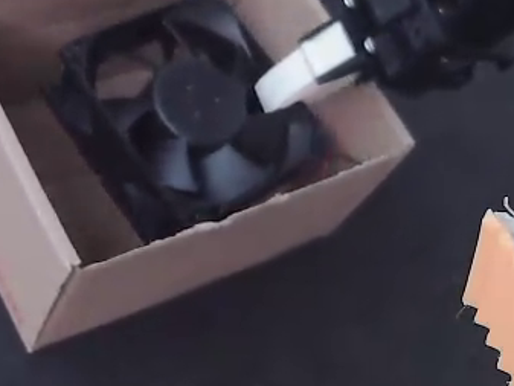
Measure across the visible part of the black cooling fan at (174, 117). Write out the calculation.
Physical size ≈ 9.7 cm
Opposite edges: (96, 170), (266, 56)
Size in the image = √((266 − 96)² + (170 − 56)²) = 205 px
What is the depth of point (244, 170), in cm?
35.5
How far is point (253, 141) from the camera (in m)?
0.360
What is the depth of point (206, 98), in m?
0.357
